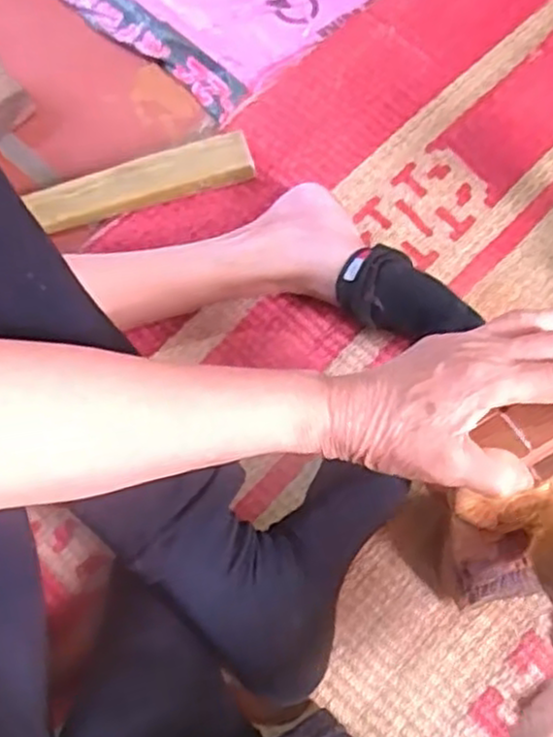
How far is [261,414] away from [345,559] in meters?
0.158

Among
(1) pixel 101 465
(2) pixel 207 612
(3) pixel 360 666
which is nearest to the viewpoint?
(1) pixel 101 465

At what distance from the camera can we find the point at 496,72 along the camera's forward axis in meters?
0.679

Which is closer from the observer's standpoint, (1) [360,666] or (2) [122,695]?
(2) [122,695]

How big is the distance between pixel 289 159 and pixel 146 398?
386 millimetres

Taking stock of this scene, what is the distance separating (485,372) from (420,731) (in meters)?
0.265

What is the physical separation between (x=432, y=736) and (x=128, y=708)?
0.199m

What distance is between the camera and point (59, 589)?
538mm

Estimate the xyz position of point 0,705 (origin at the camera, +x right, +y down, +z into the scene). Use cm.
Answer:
(-13.8, 17.1, 37.4)

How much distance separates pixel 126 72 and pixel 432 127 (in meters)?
0.291

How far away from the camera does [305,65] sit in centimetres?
71.6

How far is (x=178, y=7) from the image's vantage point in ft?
2.476

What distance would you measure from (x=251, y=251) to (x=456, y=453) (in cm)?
27.7

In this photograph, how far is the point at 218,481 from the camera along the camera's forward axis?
444mm

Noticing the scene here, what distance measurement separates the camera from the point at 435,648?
1.606 ft

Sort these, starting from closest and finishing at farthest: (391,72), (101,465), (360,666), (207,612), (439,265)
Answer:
(101,465), (207,612), (360,666), (439,265), (391,72)

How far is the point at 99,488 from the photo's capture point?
361mm

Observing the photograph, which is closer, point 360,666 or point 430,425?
point 430,425

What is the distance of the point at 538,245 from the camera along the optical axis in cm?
60.6

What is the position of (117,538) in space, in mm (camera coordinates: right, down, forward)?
(-90, 100, 429)

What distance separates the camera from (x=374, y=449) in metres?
0.363

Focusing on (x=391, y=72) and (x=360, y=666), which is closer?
(x=360, y=666)

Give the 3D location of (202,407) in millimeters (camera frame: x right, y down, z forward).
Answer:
(-34, 20, 353)
